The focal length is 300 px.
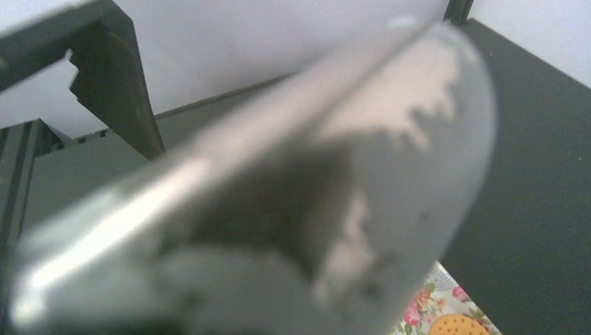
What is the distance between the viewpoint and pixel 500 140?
0.355 m

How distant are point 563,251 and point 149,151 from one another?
0.359 metres

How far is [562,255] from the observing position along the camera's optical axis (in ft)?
0.881

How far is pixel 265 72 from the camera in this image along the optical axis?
1.696 feet

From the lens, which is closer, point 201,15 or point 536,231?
point 536,231

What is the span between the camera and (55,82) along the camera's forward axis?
405mm

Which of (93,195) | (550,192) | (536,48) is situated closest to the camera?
(550,192)

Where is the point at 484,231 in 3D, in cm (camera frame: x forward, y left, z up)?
(28.8, -18.5, -6.0)

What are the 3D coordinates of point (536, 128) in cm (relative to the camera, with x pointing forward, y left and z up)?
(36.2, -29.6, 4.9)

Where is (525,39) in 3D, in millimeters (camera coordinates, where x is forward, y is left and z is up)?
(477, -374, 206)

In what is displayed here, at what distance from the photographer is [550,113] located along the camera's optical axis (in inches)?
14.79

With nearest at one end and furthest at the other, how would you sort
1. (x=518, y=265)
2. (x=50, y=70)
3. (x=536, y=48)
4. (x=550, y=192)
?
(x=518, y=265)
(x=550, y=192)
(x=50, y=70)
(x=536, y=48)

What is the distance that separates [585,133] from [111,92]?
48.5 cm

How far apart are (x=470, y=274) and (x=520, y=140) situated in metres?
0.190

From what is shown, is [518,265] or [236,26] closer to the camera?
[518,265]

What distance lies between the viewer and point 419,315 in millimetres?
244

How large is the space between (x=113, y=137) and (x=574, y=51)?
652 millimetres

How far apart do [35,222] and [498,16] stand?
0.731 meters

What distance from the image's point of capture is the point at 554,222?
11.34 inches

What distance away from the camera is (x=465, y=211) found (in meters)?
0.300

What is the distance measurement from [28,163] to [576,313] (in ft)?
1.952

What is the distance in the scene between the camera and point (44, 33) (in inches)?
5.05

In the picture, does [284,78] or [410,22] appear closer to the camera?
[284,78]
